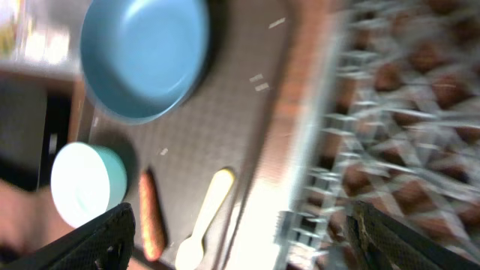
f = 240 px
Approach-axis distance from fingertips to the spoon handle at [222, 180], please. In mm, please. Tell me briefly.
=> 190 millimeters.
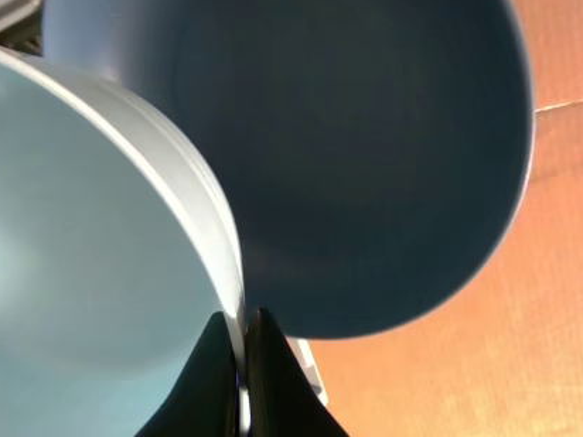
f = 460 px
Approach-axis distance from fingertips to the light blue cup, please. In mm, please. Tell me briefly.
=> 36 millimeters.
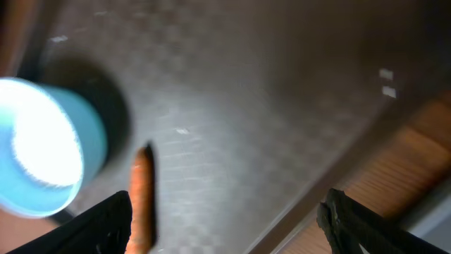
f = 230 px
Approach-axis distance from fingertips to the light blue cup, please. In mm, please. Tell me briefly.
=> 95 millimeters.
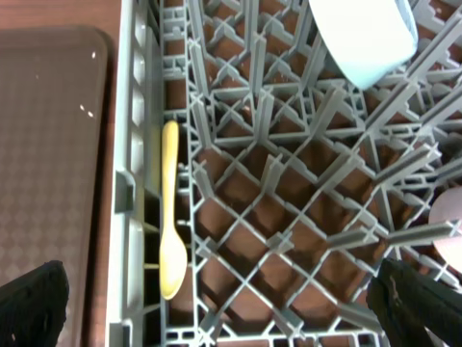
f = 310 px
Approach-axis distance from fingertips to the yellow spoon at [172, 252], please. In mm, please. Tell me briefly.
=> 133 millimeters.
